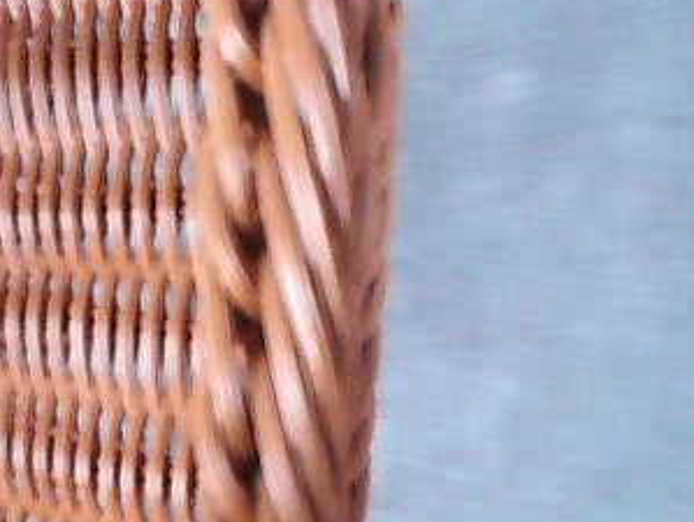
**Which one is closer to the lens, the point at (x=532, y=513) or the point at (x=279, y=161), in this image?**
point at (x=279, y=161)

**What is the distance between the camera and the point at (x=1, y=455) in m? Just the number.**
0.20

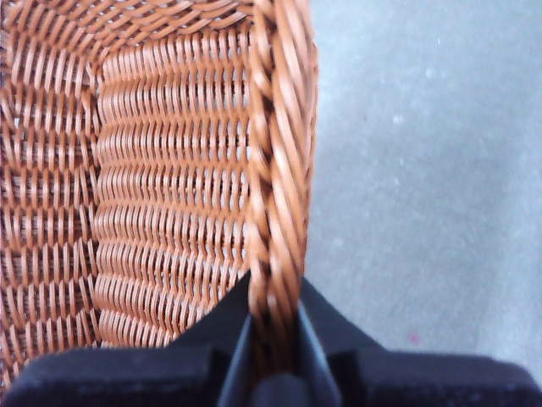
**Which one is closer to the lens, the point at (x=50, y=171) or the point at (x=333, y=222), in this image?**
point at (x=50, y=171)

**What is the distance between the camera and the point at (x=182, y=237) in m? Just the number.**
0.20

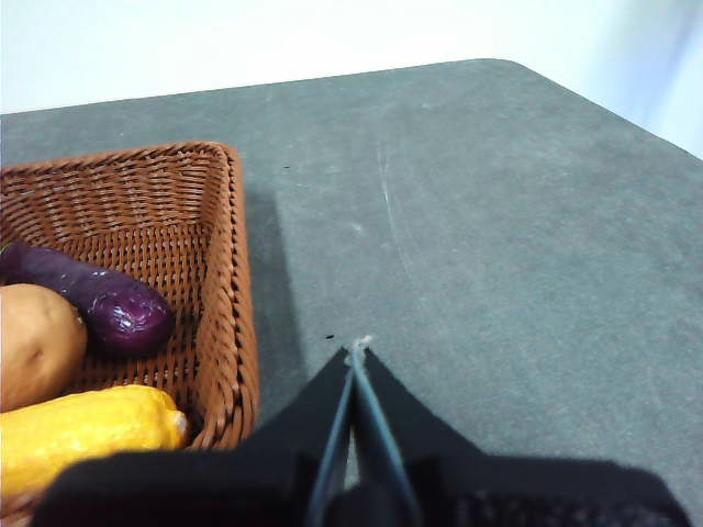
**Which one is closer to the lens, the point at (x=90, y=403) or the point at (x=147, y=295), in this image?**
point at (x=90, y=403)

**What is the distance between the camera and the point at (x=232, y=302) in m? Just the number.**
0.23

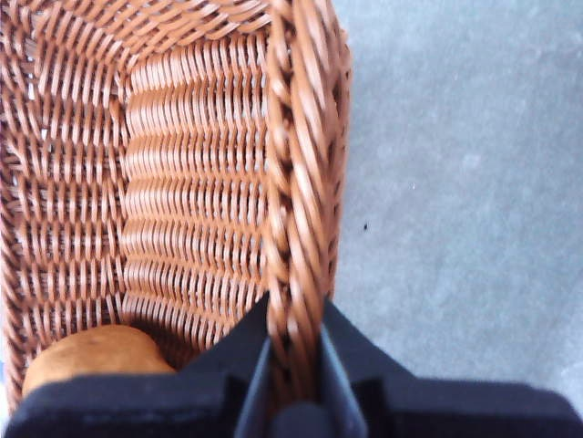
**Which one is closer to the lens, the point at (x=206, y=133) or the point at (x=124, y=196), in this image?**
point at (x=206, y=133)

**What is the distance between the camera and the point at (x=56, y=160) in m? Just the number.**
0.22

